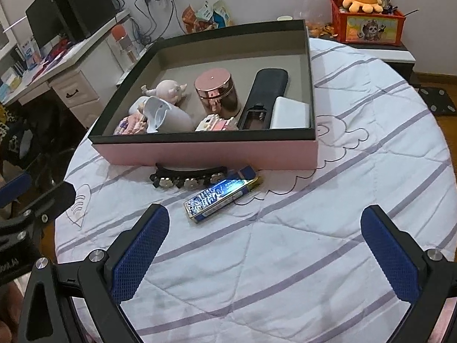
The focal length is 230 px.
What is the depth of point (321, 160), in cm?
21.9
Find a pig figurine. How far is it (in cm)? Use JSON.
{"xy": [169, 90], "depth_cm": 27.4}
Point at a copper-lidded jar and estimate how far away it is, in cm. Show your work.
Location: (215, 87)
Edge pixels: (200, 99), (235, 89)
Apparent span = sqrt((235 - 200)^2 + (99 - 89)^2) = 36 px
Actual span: about 4.0 cm
Distance from the camera = focal length * actual span / apparent span = 230 * 4.0 / 36 = 25.6 cm
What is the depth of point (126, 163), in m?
0.251
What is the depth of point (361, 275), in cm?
14.5
